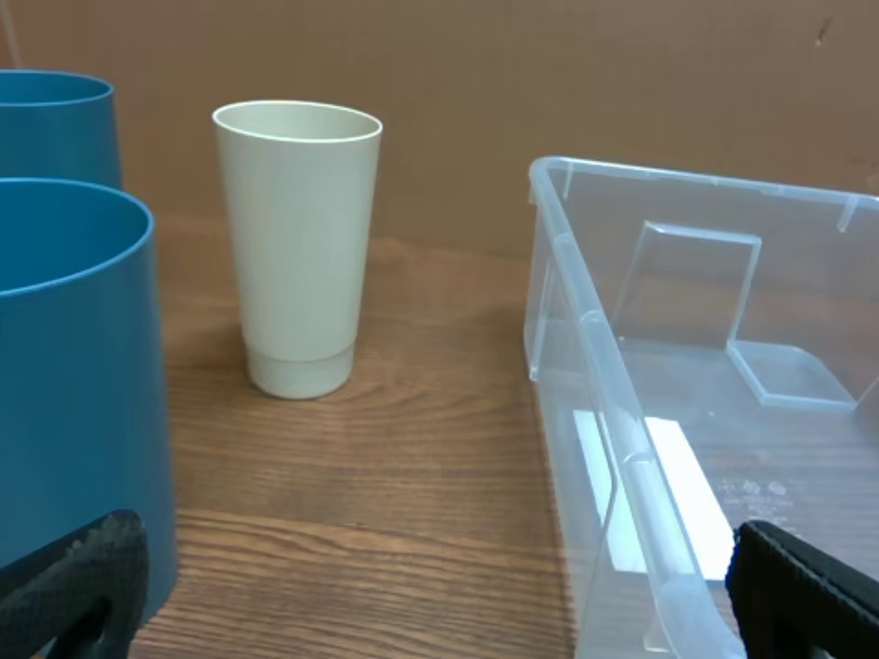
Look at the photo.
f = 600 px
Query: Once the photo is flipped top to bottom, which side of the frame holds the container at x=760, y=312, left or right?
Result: right
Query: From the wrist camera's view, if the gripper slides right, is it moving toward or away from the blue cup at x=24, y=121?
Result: away from
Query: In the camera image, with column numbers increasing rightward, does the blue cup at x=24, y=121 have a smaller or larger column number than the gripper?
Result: smaller
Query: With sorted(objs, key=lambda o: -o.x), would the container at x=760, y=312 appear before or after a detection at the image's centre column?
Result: before
